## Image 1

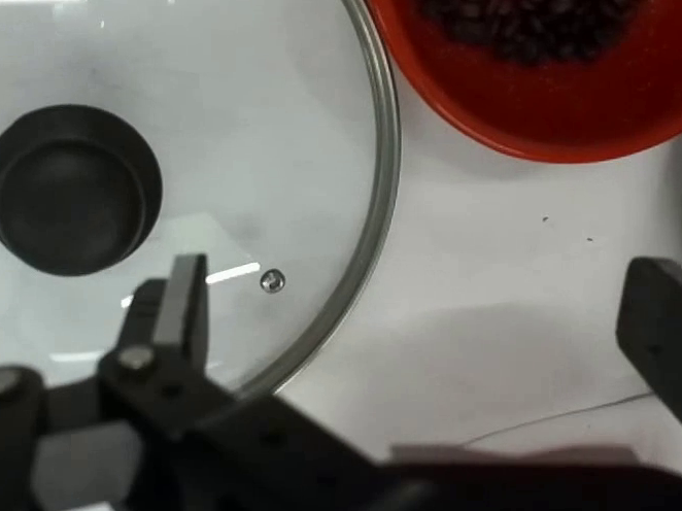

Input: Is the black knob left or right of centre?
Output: left
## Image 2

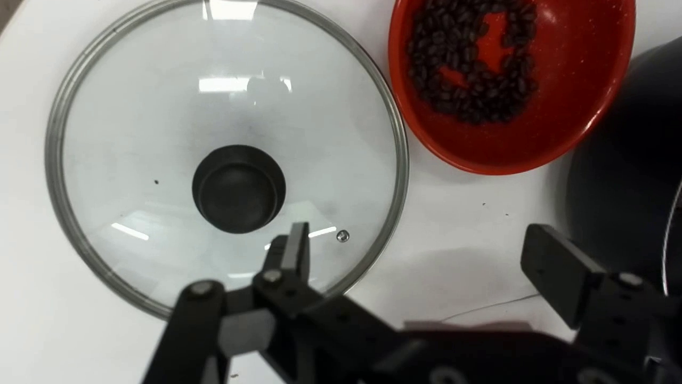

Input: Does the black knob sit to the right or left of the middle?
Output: left
